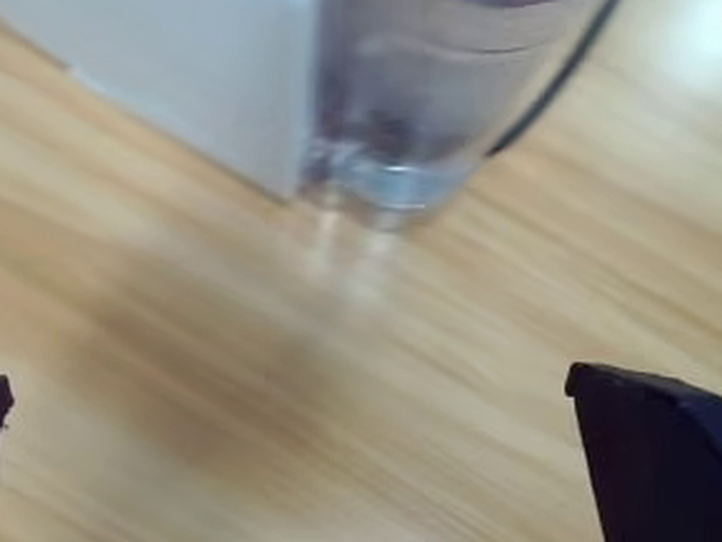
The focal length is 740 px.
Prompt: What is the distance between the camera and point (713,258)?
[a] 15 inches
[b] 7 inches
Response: [a] 15 inches

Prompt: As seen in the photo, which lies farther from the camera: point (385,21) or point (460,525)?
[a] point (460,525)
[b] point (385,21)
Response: [a] point (460,525)

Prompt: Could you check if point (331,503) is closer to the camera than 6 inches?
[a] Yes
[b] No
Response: [b] No

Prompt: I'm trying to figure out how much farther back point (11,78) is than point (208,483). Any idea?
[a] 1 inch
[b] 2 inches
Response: [b] 2 inches

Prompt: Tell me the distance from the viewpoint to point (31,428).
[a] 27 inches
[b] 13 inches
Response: [b] 13 inches

